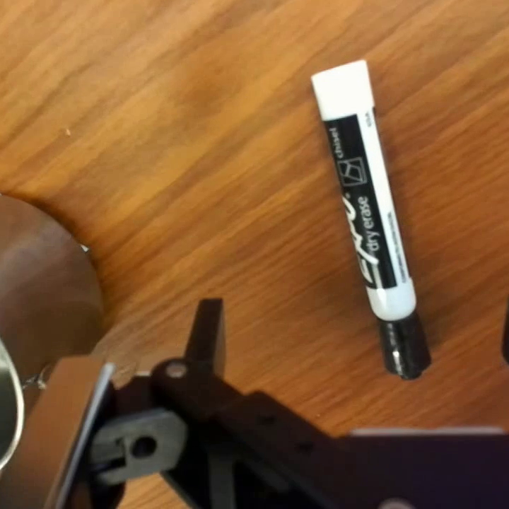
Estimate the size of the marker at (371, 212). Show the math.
Real span ≈ 12.5 cm
Edges: (337, 67), (411, 379)
Apparent span = √((411 − 337)² + (379 − 67)²) = 321 px
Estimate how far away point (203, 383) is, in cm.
11.1
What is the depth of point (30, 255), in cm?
19.5
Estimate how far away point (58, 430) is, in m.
0.09
